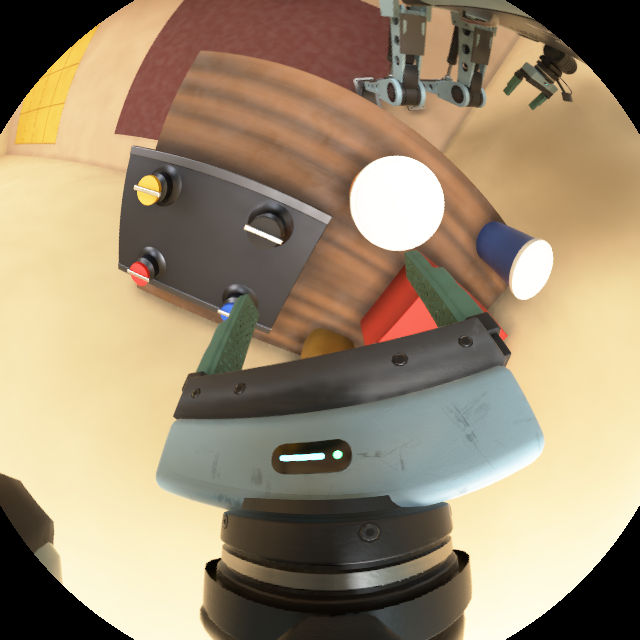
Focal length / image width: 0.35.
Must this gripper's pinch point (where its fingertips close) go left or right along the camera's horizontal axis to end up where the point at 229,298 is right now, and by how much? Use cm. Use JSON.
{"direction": "left", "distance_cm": 14.5}

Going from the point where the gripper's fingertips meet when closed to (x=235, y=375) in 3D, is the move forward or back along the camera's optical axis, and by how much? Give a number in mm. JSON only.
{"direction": "back", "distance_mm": 78}

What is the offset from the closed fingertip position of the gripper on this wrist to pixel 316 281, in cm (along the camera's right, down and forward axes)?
(-1.0, -4.2, 22.9)

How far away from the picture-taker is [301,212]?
0.878ft

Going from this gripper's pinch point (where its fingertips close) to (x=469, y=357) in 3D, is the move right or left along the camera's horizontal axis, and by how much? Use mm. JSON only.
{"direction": "right", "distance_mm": 36}

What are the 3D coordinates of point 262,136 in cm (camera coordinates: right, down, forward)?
(-8.0, -25.5, 22.9)

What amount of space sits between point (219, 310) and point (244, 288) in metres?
0.054

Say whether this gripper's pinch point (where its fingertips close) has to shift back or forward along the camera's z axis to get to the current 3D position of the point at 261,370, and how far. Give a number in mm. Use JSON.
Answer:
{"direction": "back", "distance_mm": 80}

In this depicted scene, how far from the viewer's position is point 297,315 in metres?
0.425

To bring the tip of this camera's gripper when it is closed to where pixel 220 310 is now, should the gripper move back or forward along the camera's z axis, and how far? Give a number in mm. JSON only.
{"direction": "forward", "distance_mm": 163}

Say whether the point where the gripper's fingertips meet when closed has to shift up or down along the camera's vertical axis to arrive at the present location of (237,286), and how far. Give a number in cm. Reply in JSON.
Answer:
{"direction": "up", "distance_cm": 2.9}

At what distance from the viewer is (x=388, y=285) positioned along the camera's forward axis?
37.8cm

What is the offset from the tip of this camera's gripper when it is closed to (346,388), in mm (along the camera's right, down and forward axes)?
(3, 43, -94)

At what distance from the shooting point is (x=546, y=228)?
0.282 meters

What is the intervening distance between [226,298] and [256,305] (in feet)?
0.170

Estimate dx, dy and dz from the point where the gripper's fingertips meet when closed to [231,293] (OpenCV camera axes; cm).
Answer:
(-14.5, -1.8, 18.3)

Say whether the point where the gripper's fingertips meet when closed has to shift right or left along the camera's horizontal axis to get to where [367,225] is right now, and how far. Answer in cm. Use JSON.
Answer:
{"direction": "right", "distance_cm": 4.9}

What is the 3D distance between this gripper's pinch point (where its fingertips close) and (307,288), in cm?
24.1

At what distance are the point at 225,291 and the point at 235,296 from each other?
0.099 ft

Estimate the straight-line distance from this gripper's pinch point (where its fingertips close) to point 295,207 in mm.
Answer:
169
